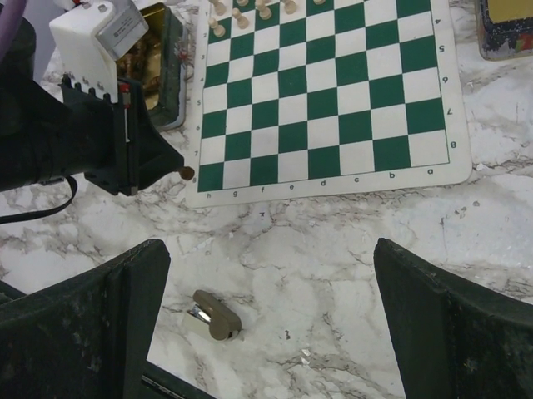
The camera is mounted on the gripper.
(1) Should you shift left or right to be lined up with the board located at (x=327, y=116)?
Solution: right
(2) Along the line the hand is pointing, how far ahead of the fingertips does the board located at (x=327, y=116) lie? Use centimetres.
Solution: around 26.7 centimetres
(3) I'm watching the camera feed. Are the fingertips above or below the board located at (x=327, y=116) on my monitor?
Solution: below
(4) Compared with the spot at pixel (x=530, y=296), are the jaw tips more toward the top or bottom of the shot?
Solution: top
